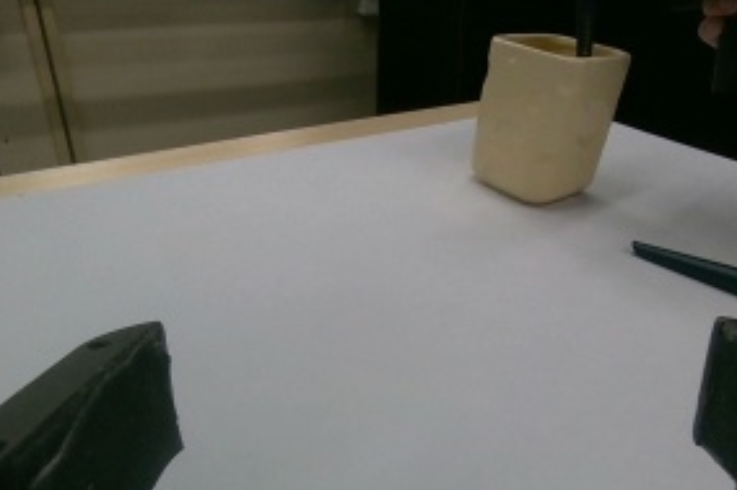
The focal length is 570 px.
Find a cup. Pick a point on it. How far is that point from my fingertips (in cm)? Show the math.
Where the fingertips would meet: at (427, 344), depth ≈ 11.4 cm
Cup: at (548, 102), depth ≈ 38.8 cm
Forward = object depth - fingertip depth = 38.8 - 11.4 = 27.4 cm
Right of the fingertips ≈ 10.7 cm
Down from the fingertips ≈ -14.9 cm
Straight-line distance = √(forward² + right² + down²) = √(27.4² + 10.7² + (-14.9)²) = 33.0 cm
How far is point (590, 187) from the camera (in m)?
0.478
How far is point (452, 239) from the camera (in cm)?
37.7
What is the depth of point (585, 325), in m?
0.308
